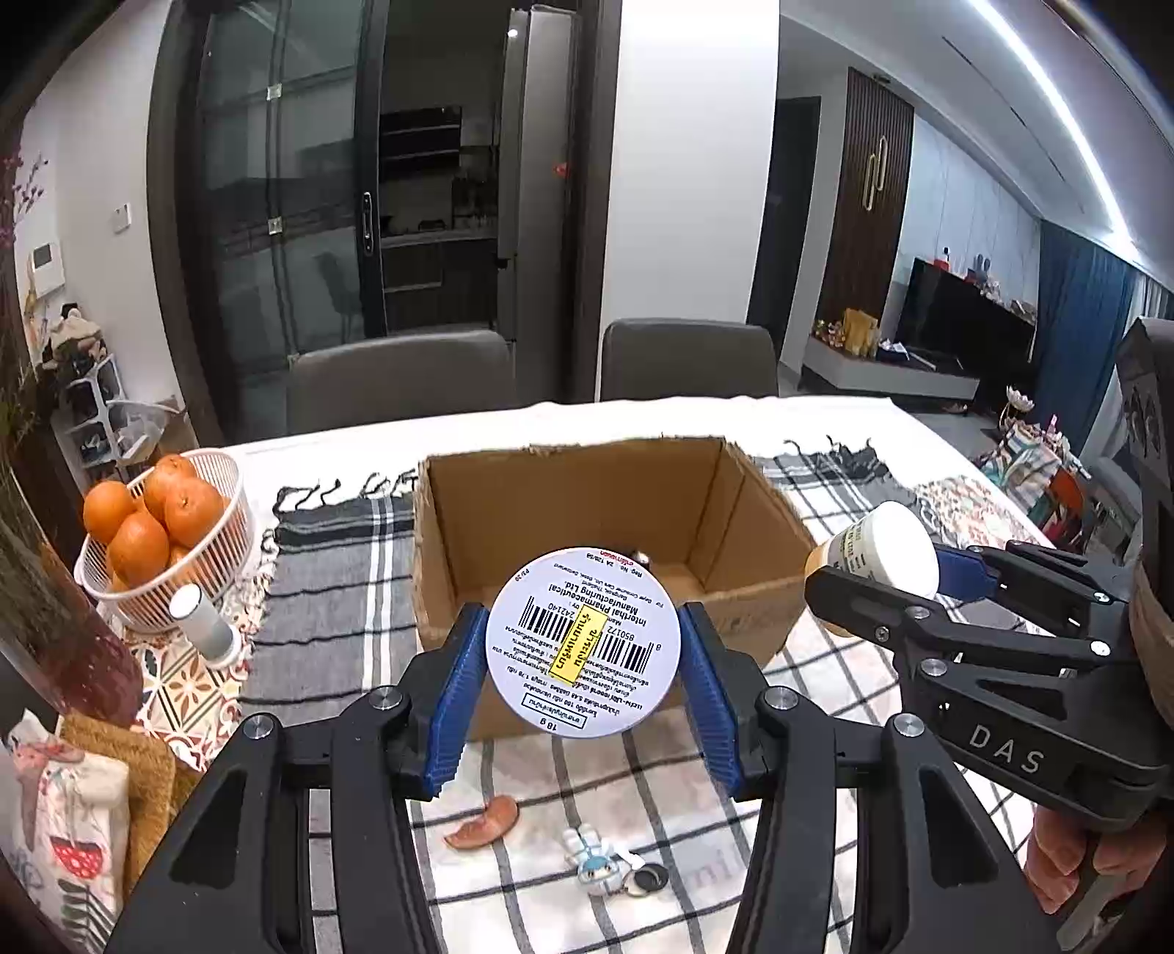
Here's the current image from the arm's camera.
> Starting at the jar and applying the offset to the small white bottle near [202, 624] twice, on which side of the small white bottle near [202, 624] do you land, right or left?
left
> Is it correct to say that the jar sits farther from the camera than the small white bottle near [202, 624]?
no
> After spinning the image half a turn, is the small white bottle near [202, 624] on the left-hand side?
no
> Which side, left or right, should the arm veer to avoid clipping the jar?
left
